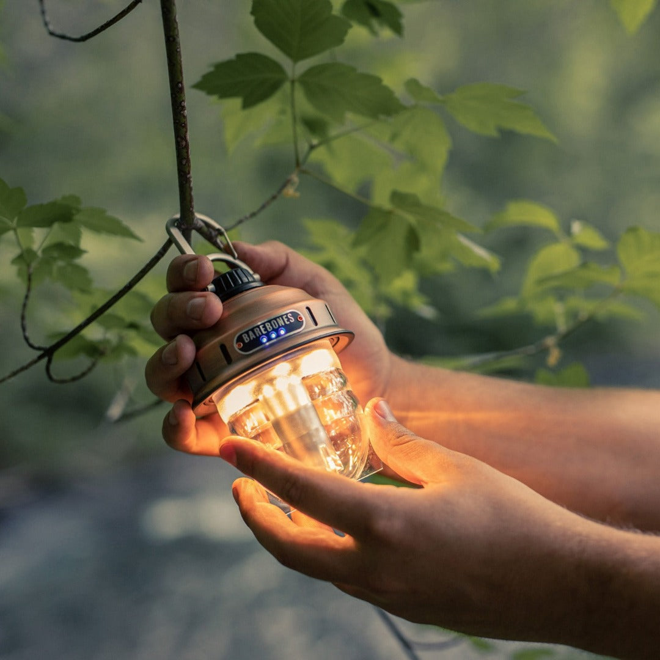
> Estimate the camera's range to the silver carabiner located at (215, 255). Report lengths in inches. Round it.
18
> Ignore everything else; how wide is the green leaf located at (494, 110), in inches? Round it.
1
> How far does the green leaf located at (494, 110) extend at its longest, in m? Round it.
0.06
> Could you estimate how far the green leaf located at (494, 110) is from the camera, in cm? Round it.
50
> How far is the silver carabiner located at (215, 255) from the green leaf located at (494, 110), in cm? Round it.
18
